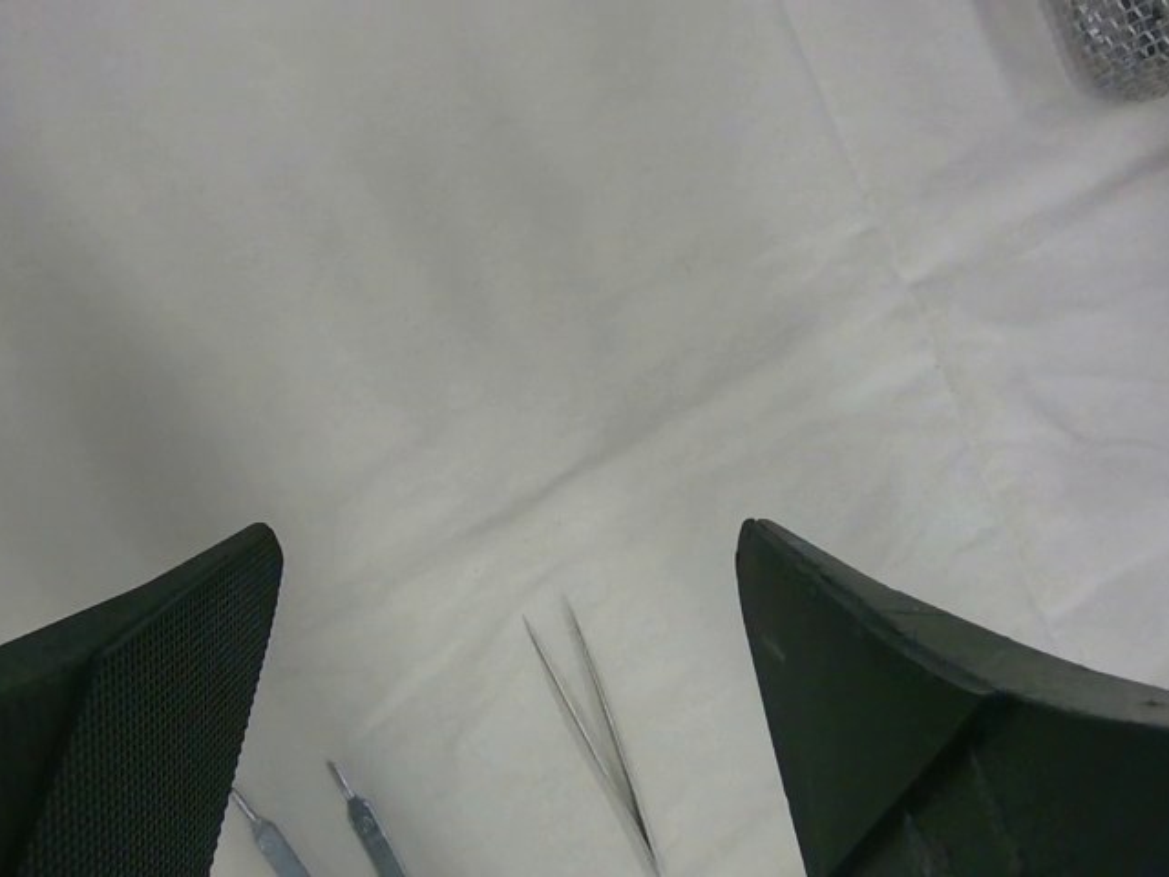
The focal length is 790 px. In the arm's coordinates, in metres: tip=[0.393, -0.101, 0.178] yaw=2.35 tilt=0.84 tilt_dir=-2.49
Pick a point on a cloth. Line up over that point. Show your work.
Cloth: at (508, 287)
Spot straight below the gripper: (450, 475)
Offset right in the image ≈ 0.021 m
Offset up in the image ≈ 0.072 m
Image right, in the arm's axes = (cos(yaw), sin(yaw)) = (cos(2.35), sin(2.35)) = (-0.703, 0.711)
Image up, in the arm's axes = (-sin(yaw), cos(yaw)) = (-0.711, -0.703)
Move = offset right * image right + offset up * image up = 0.021 * (-0.703, 0.711) + 0.072 * (-0.711, -0.703) = (-0.066, -0.036) m
Target = tip + move = (0.393, -0.101) + (-0.066, -0.036) = (0.327, -0.137) m
Length of the move = sqrt((-0.066)^2 + (-0.036)^2) = 0.075 m
Lined up before the move (within 0.02 m)? 0.075 >= 0.02, so no
